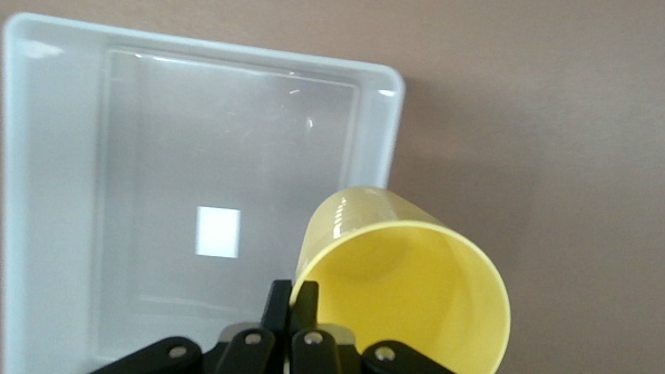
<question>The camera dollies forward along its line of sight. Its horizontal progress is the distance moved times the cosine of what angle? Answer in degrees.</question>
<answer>75 degrees</answer>
